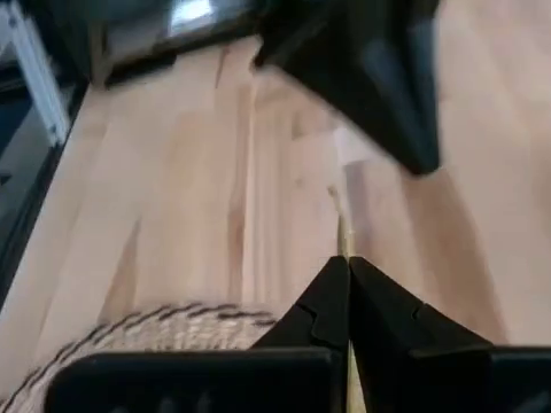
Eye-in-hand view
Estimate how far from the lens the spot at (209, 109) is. Roughly 41.0 centimetres
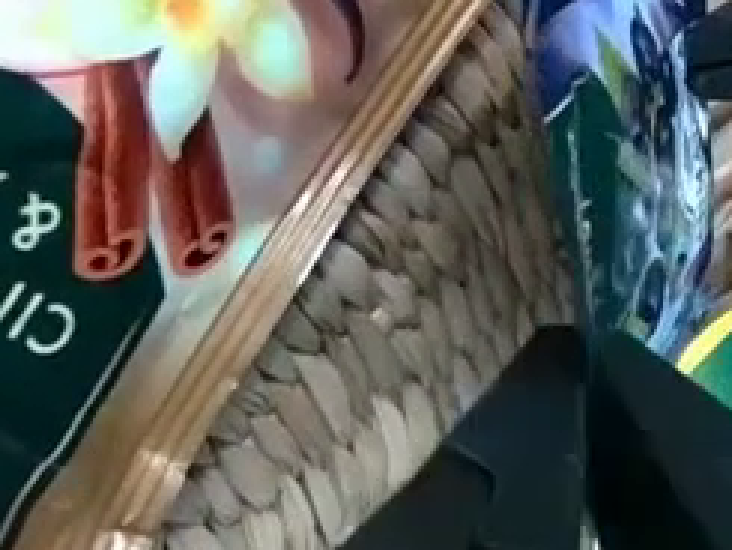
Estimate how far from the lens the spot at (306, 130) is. Roughly 8.7 centimetres
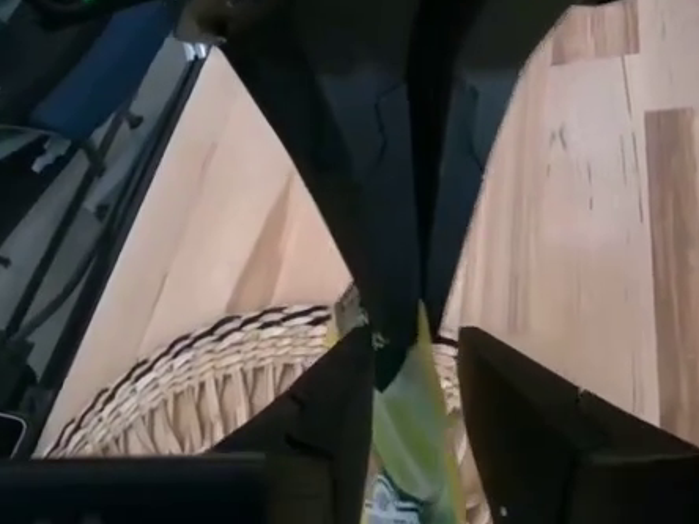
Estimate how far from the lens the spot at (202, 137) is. Roughly 37.4 centimetres
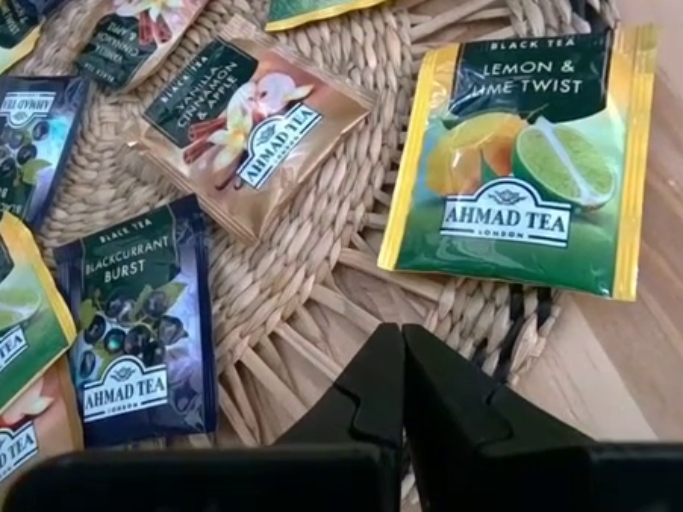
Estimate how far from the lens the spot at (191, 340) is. Roughly 15.1 centimetres
